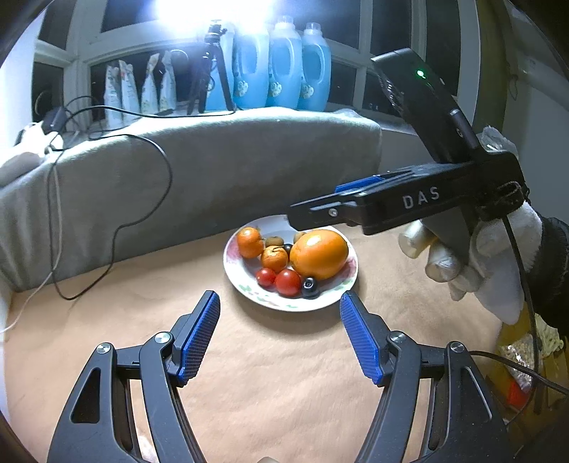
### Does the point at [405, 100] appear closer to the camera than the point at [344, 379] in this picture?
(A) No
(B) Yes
B

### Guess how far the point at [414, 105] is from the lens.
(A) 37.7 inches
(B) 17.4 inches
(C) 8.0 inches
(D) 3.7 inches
D

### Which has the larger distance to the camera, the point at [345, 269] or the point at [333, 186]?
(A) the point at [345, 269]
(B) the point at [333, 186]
B

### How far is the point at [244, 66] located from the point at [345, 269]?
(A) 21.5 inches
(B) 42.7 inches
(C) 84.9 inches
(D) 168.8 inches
A

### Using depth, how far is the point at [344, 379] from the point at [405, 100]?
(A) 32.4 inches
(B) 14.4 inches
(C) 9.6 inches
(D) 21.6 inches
C

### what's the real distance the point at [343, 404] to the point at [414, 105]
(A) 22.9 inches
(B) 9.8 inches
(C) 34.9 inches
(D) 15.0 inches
B

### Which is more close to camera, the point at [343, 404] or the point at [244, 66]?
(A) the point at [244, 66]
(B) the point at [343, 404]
B

